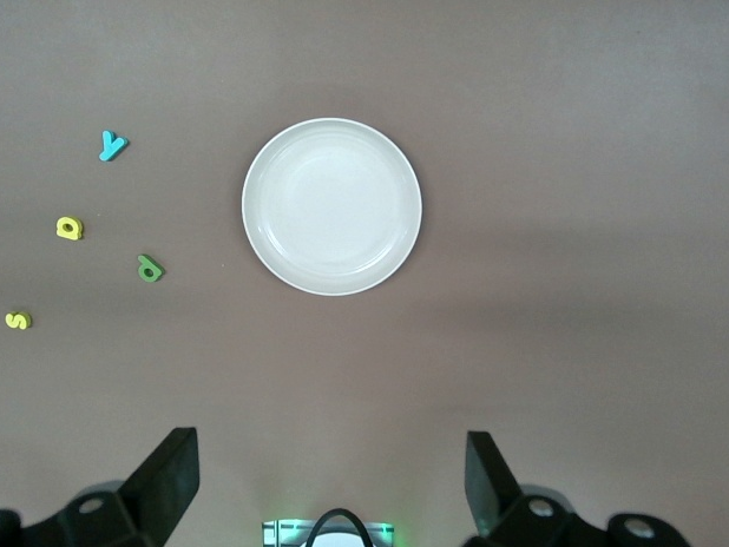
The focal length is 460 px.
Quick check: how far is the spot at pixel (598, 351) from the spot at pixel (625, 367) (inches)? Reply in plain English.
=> I'd say 2 inches.
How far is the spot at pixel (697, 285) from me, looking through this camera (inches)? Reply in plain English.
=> Estimated at 22 inches.
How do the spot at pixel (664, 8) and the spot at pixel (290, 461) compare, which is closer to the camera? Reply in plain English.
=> The spot at pixel (664, 8) is in front.
